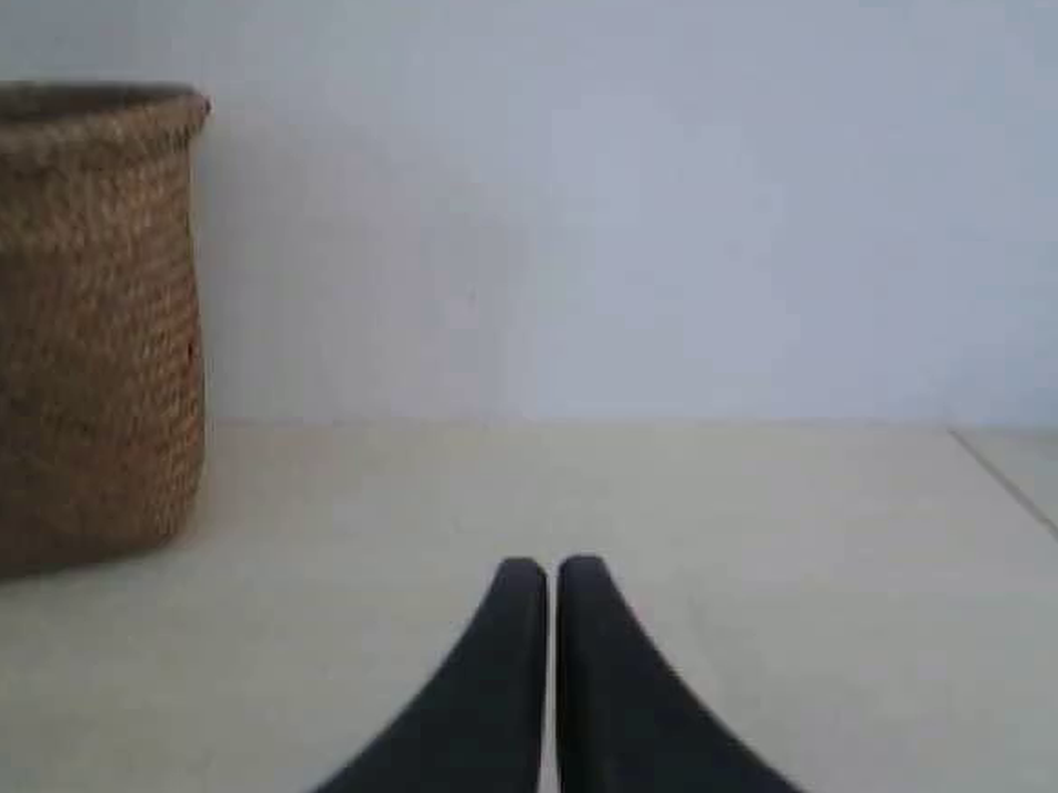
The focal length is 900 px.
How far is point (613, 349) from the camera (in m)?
0.68
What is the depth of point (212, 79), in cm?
58.6
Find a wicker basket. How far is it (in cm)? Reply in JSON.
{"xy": [94, 380], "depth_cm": 46.8}
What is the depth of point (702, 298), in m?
0.66
